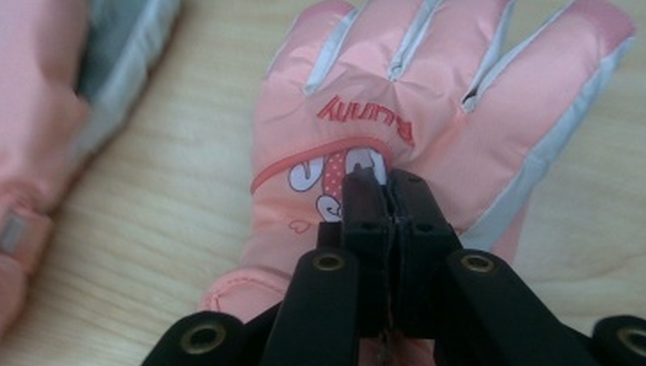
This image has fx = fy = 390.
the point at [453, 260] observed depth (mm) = 71
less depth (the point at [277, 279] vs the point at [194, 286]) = point at [277, 279]
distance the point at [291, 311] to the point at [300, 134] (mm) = 89
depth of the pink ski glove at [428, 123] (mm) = 127
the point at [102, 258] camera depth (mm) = 158
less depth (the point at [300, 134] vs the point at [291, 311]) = point at [291, 311]
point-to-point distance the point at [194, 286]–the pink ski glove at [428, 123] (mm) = 107
